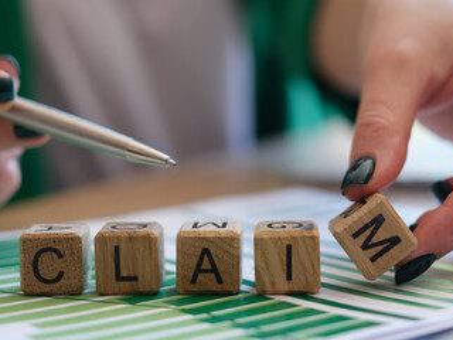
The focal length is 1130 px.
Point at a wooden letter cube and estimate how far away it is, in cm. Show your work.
Location: (373, 235)
Edge pixels: (347, 208), (398, 261)
Span in pixels = √((398 − 347)² + (261 − 208)²) = 74 px
Actual span ≈ 2.6 cm
Distance = focal length × actual span / span in pixels = 1130 × 2.6 / 74 = 39.7 cm
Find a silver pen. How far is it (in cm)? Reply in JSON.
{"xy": [65, 125], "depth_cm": 45.1}
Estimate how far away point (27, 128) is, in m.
0.46
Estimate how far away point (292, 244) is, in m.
0.39
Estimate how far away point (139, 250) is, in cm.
39.9
